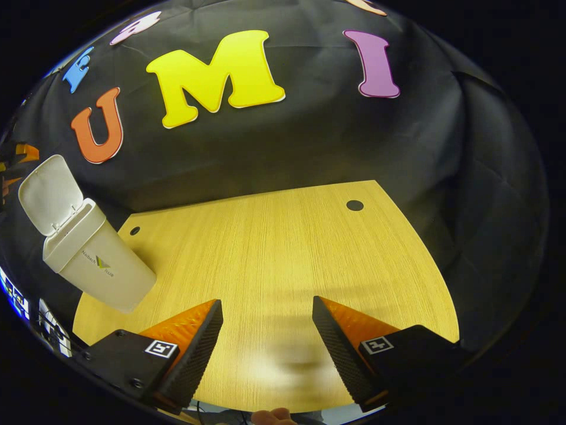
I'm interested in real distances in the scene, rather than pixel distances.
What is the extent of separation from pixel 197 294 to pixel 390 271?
1.424 feet

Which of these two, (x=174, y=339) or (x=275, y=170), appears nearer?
(x=174, y=339)

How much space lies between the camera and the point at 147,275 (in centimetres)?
36.6

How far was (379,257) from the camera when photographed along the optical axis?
0.389 metres

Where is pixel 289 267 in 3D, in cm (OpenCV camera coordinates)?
(1.5, 13.8, 40.5)

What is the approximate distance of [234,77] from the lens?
13.85 inches

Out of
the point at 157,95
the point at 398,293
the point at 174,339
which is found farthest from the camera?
the point at 157,95

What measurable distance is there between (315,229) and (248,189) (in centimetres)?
27.0

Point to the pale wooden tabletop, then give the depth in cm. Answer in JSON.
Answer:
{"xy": [289, 248], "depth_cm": 45.1}

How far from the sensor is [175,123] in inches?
16.39

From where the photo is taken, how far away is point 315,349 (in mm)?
244

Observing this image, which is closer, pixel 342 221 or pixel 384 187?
pixel 342 221

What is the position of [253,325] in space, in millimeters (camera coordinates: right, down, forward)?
(-50, 242, 297)

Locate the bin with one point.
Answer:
(95,268)

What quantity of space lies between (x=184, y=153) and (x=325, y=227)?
18.53 inches

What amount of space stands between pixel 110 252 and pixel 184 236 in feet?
0.868

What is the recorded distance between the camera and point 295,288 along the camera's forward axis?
14.09 inches

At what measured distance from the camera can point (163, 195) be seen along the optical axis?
590 mm

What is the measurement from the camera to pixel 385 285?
328mm
